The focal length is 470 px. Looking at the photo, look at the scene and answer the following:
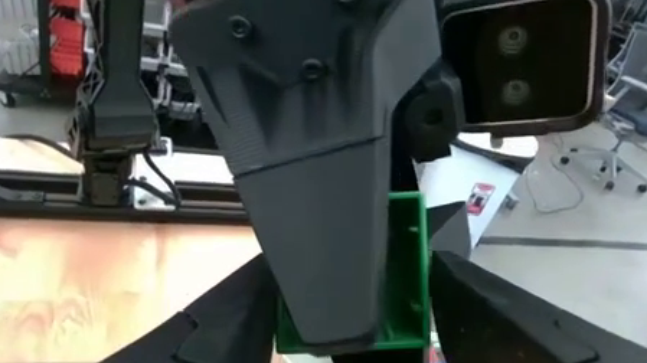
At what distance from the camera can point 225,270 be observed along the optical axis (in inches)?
21.20

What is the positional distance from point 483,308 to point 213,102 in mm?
66

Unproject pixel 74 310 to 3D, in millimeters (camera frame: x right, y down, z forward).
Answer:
(-240, 124, 432)

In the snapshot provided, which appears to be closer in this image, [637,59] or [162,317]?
[162,317]

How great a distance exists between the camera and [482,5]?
136mm

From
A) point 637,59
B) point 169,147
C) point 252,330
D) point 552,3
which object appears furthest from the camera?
point 637,59

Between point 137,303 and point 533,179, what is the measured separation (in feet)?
11.035

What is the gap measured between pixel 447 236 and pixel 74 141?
0.493 metres

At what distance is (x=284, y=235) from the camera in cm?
8.1

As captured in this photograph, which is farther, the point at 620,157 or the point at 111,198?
the point at 620,157

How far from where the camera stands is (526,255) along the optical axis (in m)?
2.451

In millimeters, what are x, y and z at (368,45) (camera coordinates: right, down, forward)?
(9, -27, 94)

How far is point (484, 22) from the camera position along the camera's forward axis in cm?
13.9

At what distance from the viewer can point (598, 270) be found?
8.230 feet

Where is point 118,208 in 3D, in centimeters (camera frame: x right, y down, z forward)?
(-25.0, 3.3, 55.3)

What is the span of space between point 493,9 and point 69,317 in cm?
44.4

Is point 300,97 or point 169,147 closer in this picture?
point 300,97

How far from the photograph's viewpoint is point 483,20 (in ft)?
0.456

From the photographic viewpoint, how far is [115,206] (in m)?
0.553

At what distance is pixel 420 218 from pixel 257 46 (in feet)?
0.165

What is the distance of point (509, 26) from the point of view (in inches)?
5.46

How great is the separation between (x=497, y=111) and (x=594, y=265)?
9.224 feet

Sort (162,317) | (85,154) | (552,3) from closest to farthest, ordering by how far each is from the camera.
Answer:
(552,3) < (162,317) < (85,154)
